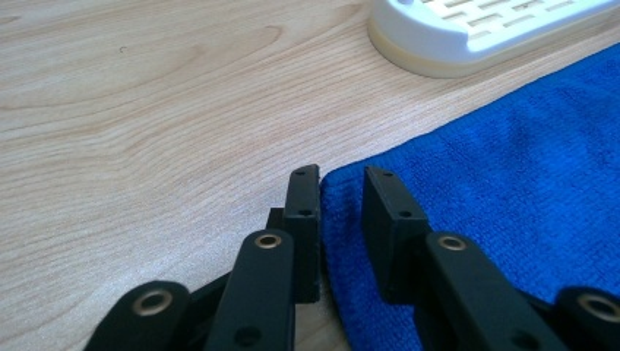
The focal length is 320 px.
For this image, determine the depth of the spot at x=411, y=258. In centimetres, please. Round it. 7 centimetres
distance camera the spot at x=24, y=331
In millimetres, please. 90 millimetres
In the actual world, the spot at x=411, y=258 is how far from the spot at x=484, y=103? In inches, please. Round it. 4 inches
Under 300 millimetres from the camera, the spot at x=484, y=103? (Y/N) Y
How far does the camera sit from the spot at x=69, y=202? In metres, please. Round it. 0.11 metres
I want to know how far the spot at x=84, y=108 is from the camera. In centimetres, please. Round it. 13 centimetres
